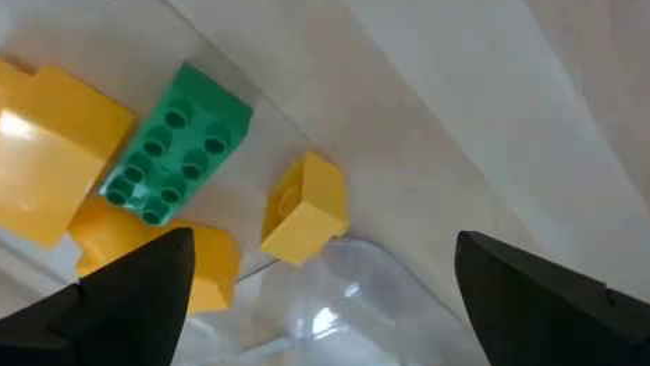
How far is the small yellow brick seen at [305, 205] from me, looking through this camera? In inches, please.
6.6 in
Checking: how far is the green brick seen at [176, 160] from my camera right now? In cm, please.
16.7 cm
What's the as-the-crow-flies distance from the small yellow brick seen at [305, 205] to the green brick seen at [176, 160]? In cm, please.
5.2 cm
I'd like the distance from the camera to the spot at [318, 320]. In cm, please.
26.3 cm
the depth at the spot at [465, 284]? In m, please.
0.106 m
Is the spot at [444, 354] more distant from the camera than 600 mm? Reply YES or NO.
NO
